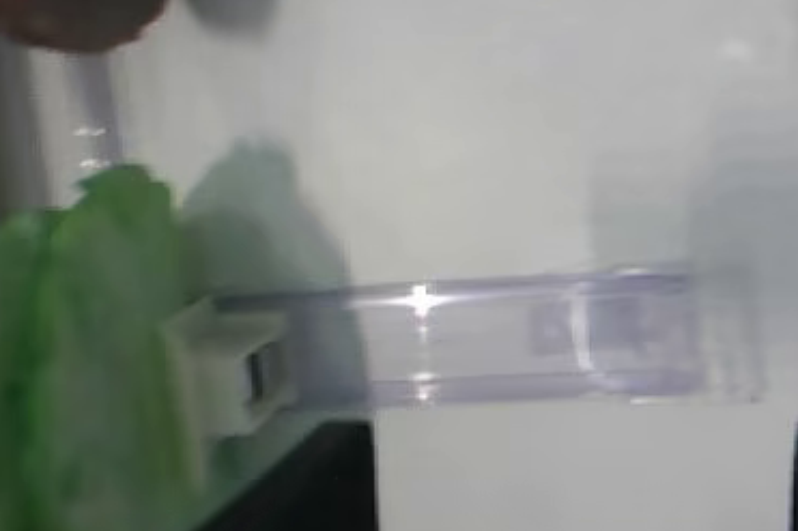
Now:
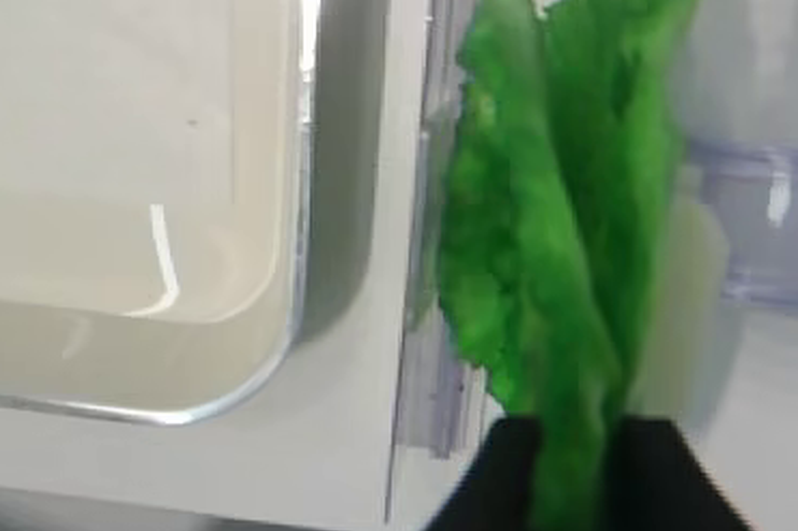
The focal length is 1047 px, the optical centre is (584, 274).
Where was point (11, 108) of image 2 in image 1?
out of view
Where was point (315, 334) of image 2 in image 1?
hidden
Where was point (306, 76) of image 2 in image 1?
hidden
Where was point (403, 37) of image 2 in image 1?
hidden
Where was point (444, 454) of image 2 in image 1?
out of view
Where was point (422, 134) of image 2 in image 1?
hidden
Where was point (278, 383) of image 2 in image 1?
hidden
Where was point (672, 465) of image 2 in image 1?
on the gripper
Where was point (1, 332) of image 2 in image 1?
out of view
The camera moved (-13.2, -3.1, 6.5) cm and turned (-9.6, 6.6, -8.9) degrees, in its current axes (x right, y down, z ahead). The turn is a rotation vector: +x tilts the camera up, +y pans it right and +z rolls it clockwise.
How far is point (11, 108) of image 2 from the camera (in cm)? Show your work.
Match in image 1: out of view, so can't triangulate
Estimated depth ≈ 20.8 cm
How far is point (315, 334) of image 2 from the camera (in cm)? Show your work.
Match in image 1: hidden, so can't triangulate
Estimated depth ≈ 22.6 cm
